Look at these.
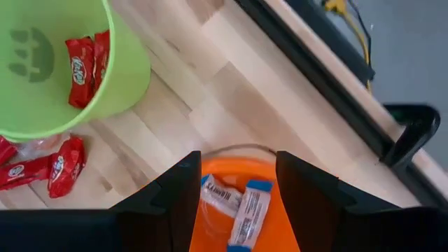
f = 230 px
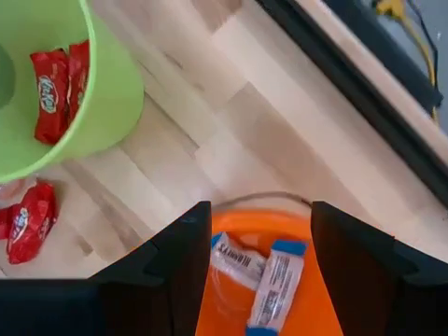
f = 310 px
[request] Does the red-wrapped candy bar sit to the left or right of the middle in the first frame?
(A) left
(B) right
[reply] A
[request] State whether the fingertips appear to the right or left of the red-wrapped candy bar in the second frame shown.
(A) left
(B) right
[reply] B
